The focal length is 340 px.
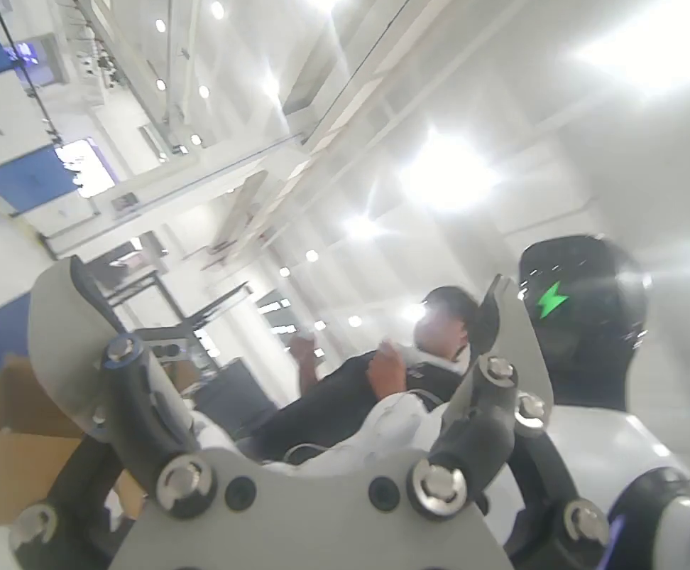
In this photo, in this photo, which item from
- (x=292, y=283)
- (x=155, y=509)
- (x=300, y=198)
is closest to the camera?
(x=155, y=509)

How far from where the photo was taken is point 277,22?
4.78 metres

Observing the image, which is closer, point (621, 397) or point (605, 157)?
point (621, 397)

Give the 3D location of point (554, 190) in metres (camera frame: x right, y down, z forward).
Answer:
(2.742, -1.231, 4.510)

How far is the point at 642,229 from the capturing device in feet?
13.01

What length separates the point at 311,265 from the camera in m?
8.38

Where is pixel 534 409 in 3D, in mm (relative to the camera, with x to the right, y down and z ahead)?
(46, 30, 87)

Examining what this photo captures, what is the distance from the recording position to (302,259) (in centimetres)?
850.8

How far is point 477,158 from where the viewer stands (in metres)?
4.99

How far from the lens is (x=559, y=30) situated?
140.73 inches

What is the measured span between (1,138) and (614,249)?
5.21m

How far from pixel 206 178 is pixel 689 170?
673.5 cm

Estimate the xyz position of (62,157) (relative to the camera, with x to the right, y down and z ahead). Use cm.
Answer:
(-384.2, -171.4, 409.3)

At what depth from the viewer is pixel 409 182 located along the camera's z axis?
5.99m

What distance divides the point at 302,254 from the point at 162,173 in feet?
12.07

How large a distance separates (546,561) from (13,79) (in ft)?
15.19

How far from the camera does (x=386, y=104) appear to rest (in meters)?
5.62

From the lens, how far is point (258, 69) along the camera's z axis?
5625 mm

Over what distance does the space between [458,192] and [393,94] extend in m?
1.95

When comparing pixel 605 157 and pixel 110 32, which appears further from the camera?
pixel 110 32

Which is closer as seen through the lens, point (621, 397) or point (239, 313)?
point (621, 397)

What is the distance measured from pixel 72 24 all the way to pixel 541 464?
25.180 feet

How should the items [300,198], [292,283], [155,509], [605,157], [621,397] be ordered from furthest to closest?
[292,283] > [300,198] > [605,157] > [621,397] > [155,509]
